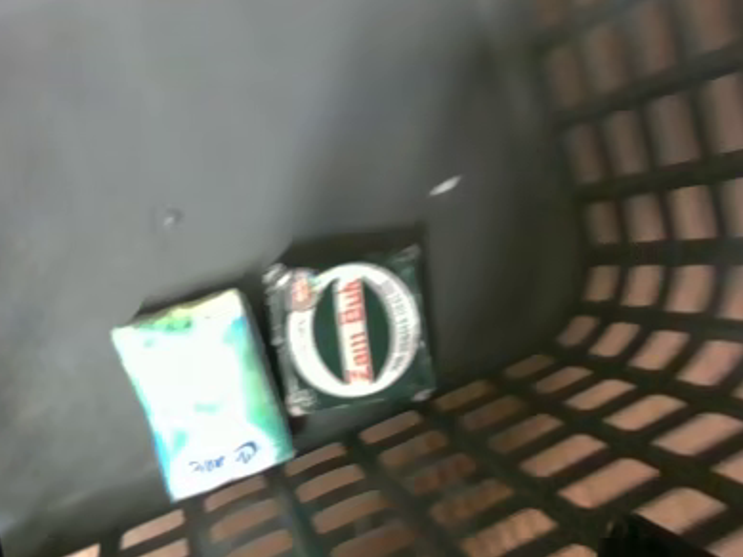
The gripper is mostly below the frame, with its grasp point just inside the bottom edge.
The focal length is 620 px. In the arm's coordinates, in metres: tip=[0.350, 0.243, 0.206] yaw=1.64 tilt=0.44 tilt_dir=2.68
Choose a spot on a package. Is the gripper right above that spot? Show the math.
Package: pixel (191, 357)
Going straight down, the gripper lands at: (203, 388)
Gap right in the picture: about -0.004 m
Gap up in the picture: about 0.012 m
Picture right, in the arm's axes = (cos(yaw), sin(yaw)) = (cos(1.64), sin(1.64)) = (-0.069, 0.998)
Picture up, in the arm's axes = (-sin(yaw), cos(yaw)) = (-0.998, -0.069)
Move = gap right * picture right + gap up * picture up = -0.004 * (-0.069, 0.998) + 0.012 * (-0.998, -0.069) = (-0.012, -0.005) m
Goal = tip + move = (0.350, 0.243) + (-0.012, -0.005) = (0.338, 0.238) m
Length of the move = sqrt((-0.012)^2 + (-0.005)^2) = 0.013 m
Lined up (within 0.02 m)? 0.013 < 0.02, so yes
